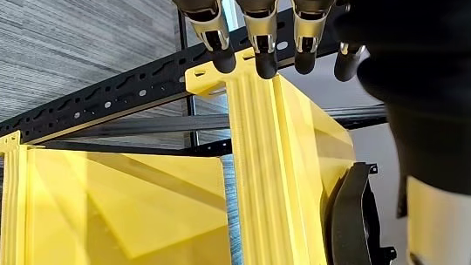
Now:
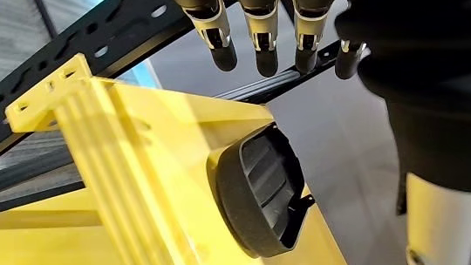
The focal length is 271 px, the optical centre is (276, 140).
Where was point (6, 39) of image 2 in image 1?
[149, 19]
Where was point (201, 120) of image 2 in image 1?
[314, 127]
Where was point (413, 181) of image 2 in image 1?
on the gripper
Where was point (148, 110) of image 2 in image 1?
[292, 103]
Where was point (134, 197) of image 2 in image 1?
[271, 172]
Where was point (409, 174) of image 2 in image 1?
on the gripper
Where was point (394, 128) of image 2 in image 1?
on the gripper
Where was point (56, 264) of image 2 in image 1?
[137, 213]
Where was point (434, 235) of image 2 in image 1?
on the gripper
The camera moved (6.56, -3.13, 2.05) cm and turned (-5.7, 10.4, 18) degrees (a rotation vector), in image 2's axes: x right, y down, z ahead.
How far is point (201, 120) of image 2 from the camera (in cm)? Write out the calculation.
Match in image 1: (314, 127)
Lens distortion: small
Without the rotation = (314, 127) rotated by (5.7, -10.4, -18) degrees = (255, 97)
Shift in x = 255 − 201 = 54 px
Pixels from centre = 255 − 276 = -21 px
Depth = (focal length × move right − pixels from centre × move ahead) / shift = (271 × 6.56 − (-21) × 2.05) / 54 = (1777.76 − (-43.05)) / 54 = 1820.81 / 54 = 33.7 cm
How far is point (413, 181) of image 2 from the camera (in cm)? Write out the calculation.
Match in image 1: it moves with the camera, so can't triangulate
Depth by eye ≈ 6.6 cm
